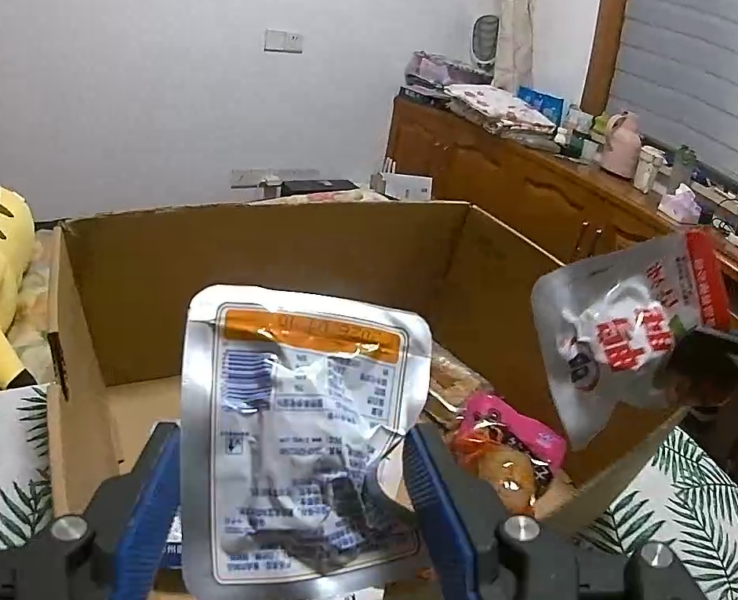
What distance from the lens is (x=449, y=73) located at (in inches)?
75.22

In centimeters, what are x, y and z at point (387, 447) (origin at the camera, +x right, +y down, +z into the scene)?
(0.5, 3.7, 11.9)

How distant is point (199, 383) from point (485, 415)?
0.784ft

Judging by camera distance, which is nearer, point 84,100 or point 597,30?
point 84,100

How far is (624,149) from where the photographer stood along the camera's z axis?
1488 millimetres

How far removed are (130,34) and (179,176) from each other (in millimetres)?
634

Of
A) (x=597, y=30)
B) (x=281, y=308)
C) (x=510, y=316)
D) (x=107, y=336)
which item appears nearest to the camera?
(x=281, y=308)

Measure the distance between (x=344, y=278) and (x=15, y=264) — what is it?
72.3 cm

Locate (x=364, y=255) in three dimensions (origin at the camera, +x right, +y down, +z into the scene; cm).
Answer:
(-0.3, -3.3, 35.3)

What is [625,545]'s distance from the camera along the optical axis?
0.880 feet

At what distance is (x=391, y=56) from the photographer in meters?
2.033

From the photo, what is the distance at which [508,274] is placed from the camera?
1.169 ft

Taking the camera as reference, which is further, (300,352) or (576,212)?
(576,212)

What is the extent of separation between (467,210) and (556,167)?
1307 millimetres

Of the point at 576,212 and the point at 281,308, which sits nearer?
the point at 281,308

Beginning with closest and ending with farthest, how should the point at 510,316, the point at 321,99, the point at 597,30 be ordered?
the point at 510,316 → the point at 597,30 → the point at 321,99

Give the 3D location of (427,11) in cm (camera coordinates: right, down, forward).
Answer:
(32.2, -135.9, 198.6)

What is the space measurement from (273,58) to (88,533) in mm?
2015

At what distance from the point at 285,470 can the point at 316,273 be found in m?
0.239

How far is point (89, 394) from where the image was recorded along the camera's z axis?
0.206 m

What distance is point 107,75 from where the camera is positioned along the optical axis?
144.2 centimetres

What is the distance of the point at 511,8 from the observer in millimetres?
1737

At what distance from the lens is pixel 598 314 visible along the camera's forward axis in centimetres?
15.4
